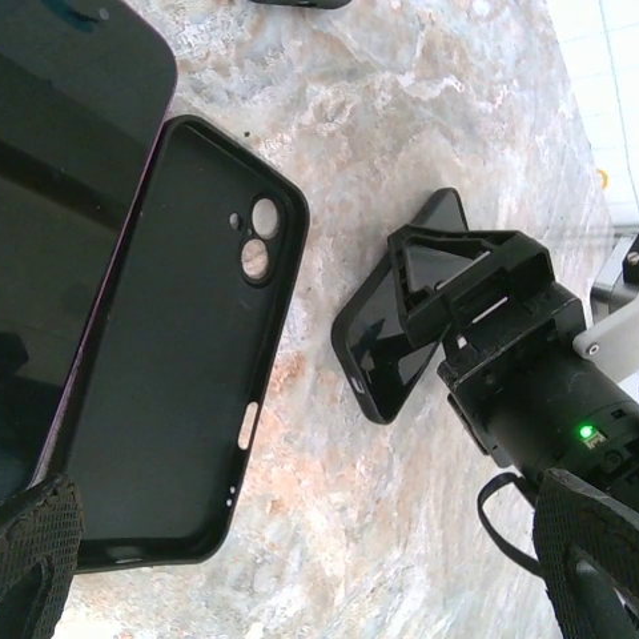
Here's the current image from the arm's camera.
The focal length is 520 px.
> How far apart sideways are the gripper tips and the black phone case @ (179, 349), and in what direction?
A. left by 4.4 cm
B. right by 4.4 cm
A
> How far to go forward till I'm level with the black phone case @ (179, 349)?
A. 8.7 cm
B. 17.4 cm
A
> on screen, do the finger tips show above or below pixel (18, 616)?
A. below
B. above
B
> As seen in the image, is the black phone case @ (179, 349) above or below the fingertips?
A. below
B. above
B
